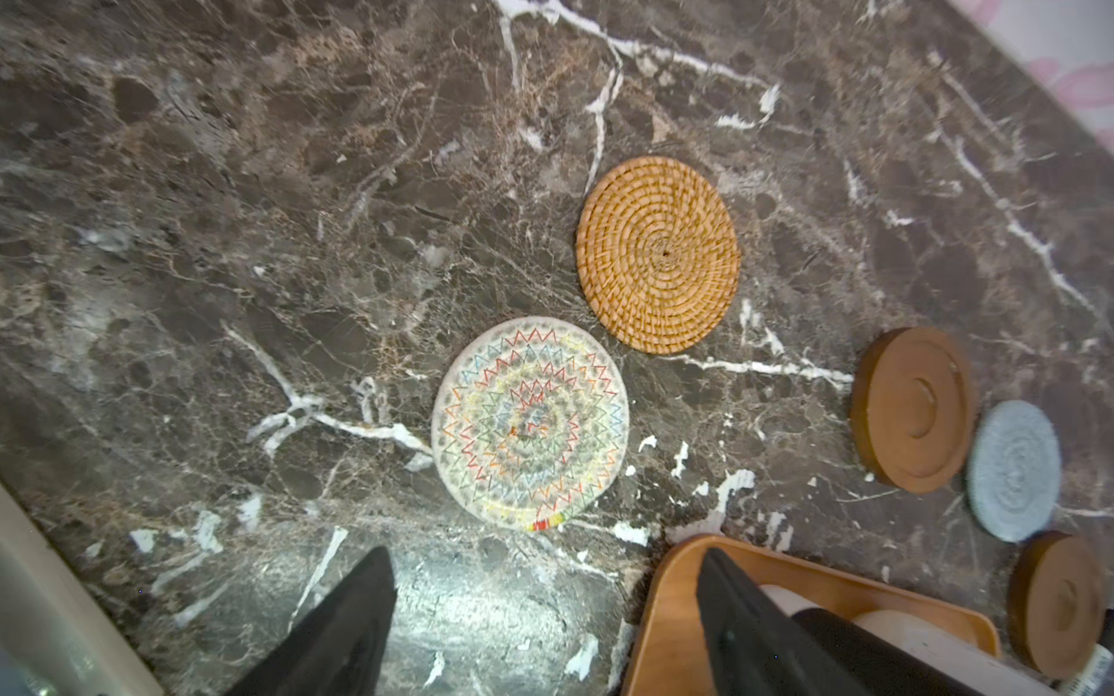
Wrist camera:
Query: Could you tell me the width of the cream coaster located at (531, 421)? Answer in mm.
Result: about 106mm
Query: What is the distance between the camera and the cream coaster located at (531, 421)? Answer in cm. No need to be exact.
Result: about 20cm
